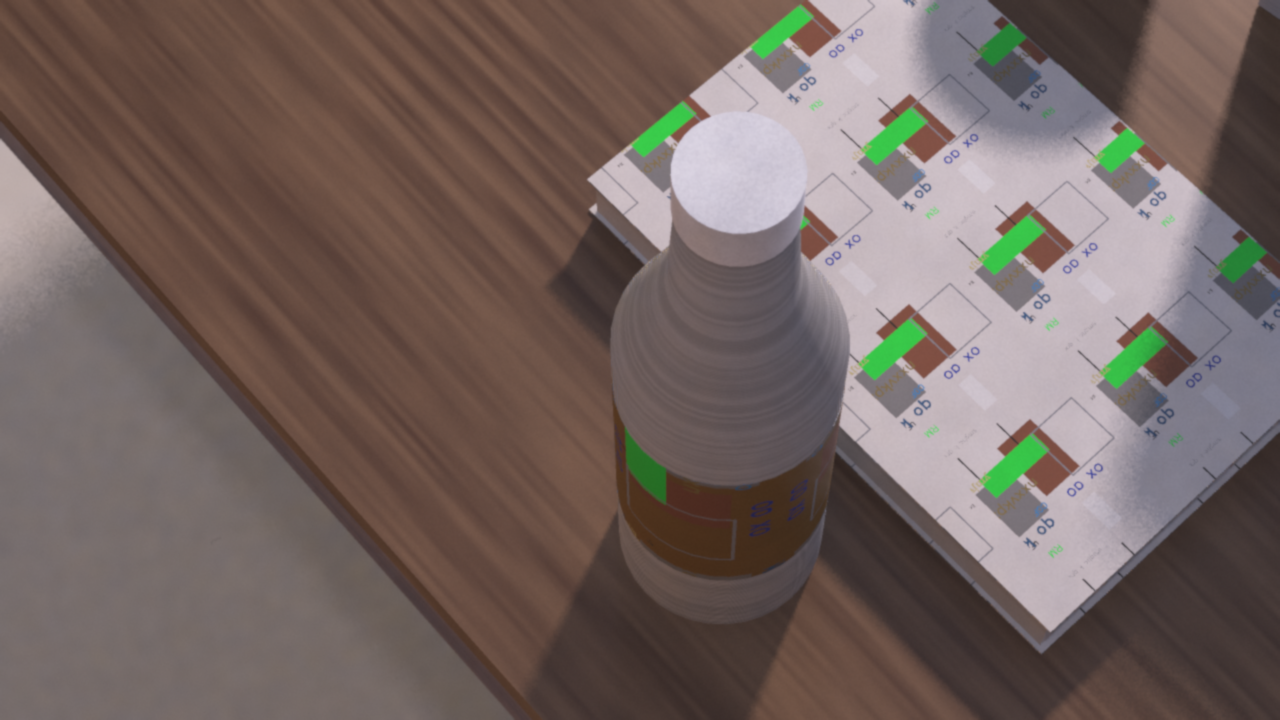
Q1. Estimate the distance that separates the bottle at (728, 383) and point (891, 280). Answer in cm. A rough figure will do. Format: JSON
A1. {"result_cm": 18}

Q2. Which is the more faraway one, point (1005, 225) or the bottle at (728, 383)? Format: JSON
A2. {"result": "point (1005, 225)"}

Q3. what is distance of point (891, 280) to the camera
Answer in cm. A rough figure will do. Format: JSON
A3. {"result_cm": 83}

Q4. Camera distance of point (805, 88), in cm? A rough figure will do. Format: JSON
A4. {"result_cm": 86}

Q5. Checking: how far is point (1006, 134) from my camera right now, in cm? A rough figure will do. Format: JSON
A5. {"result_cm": 85}

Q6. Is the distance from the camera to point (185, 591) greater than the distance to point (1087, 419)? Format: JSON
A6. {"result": true}

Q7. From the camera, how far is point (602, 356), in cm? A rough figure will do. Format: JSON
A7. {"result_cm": 85}

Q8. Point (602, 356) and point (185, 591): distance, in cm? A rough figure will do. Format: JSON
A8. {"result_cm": 71}

